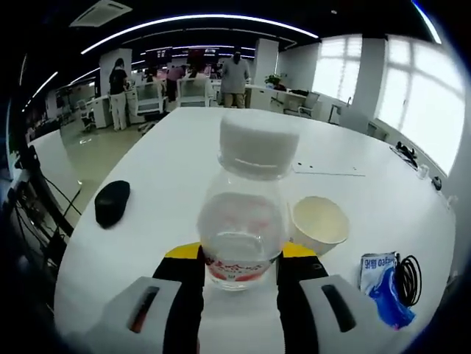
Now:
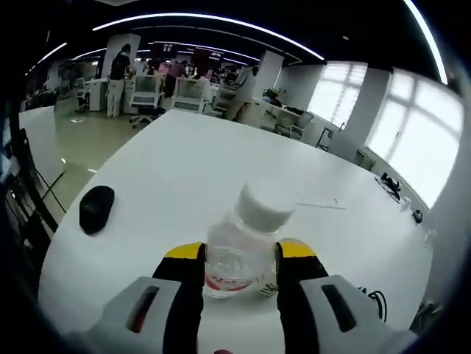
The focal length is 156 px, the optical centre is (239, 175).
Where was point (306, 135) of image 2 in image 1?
[315, 115]
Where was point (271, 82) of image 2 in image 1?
[271, 68]
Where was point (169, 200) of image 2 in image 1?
[183, 186]
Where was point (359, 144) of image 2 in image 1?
[369, 116]
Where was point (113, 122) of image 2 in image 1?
[122, 134]
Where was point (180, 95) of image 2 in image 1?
[183, 95]
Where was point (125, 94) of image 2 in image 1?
[128, 105]
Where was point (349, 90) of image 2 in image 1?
[350, 64]
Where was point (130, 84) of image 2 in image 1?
[132, 95]
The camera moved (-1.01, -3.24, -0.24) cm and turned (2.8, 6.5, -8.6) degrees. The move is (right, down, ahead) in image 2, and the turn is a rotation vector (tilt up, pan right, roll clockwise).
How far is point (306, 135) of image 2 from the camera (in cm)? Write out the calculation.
In image 1: (315, 115)
Lens distortion: too large to triangulate
Estimated depth ≈ 319.3 cm
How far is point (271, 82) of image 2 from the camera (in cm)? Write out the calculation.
In image 1: (271, 68)
Lens distortion: too large to triangulate
Estimated depth ≈ 483.7 cm
